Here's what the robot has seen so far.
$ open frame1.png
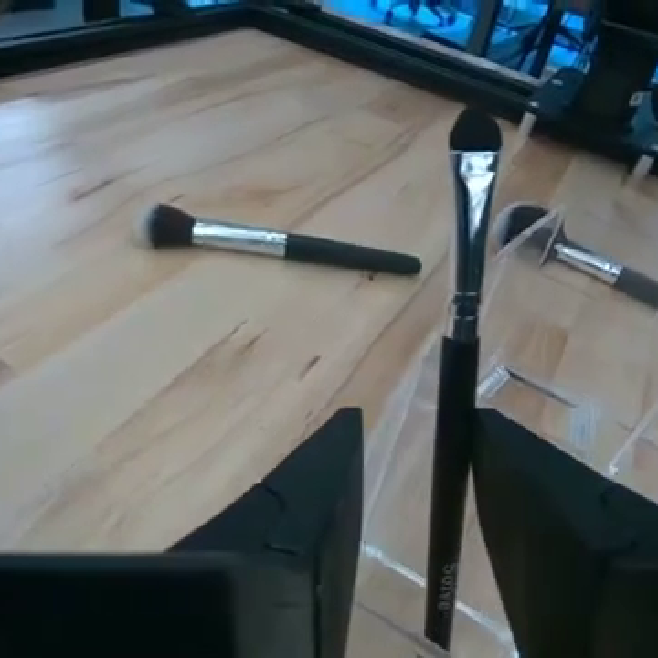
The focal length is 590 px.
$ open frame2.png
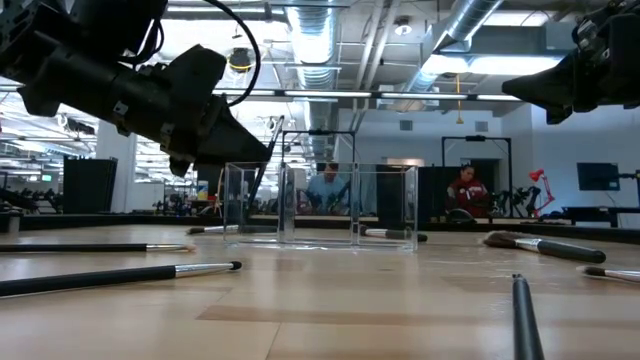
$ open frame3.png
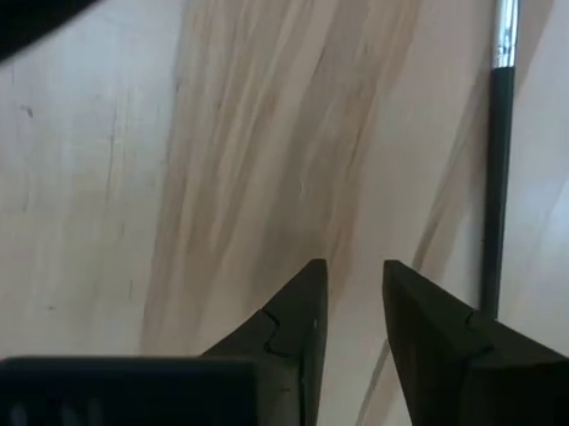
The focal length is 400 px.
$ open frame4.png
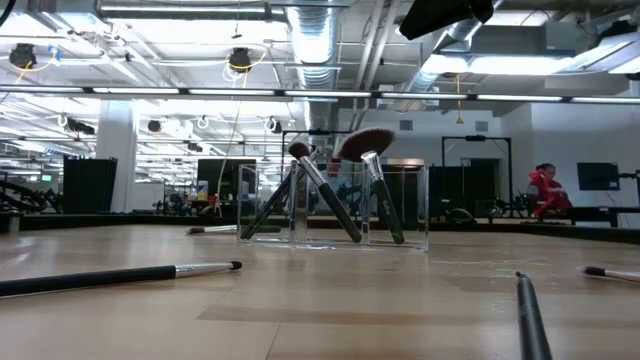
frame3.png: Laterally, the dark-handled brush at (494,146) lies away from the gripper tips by 4.6 centimeters right.
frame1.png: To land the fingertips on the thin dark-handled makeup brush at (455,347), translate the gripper 0.5 centimeters right, 1.9 centimeters up and 0.3 centimeters back.
